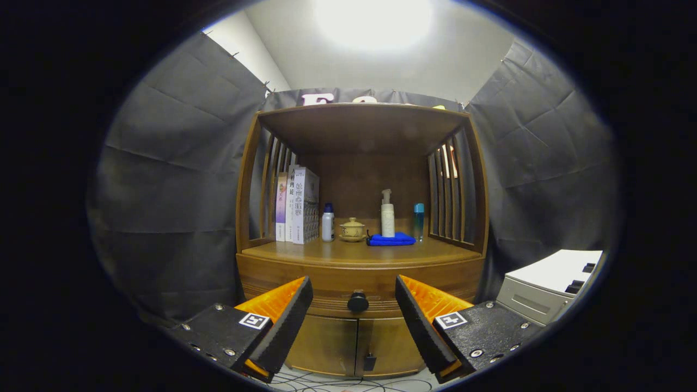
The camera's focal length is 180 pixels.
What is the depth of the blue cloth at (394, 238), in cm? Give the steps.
Physical size ≈ 13.7 cm
Edge pixels: (367, 240), (414, 238)
Size in pixels = sqrt((414 - 367)^2 + (240 - 238)^2) = 47 px
Distance = focal length * physical size / size in pixels = 180 * 13.7 / 47 = 52.5 cm
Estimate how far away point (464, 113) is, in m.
0.33
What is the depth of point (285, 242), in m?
0.49
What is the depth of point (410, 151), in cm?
62.3
